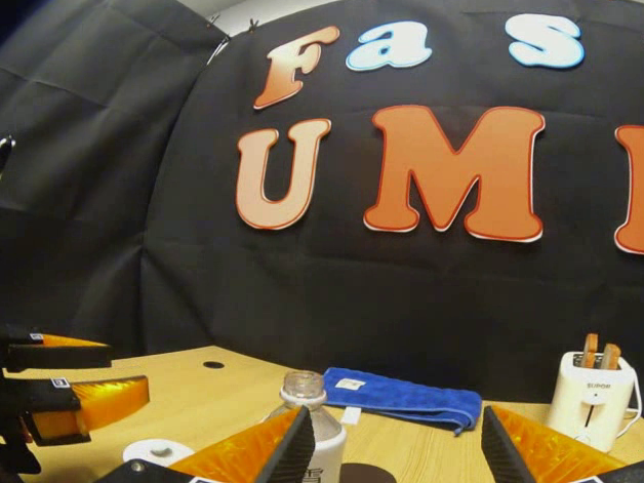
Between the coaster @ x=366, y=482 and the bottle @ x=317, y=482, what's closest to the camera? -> the bottle
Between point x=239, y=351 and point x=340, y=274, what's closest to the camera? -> point x=340, y=274
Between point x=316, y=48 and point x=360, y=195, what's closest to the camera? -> point x=360, y=195
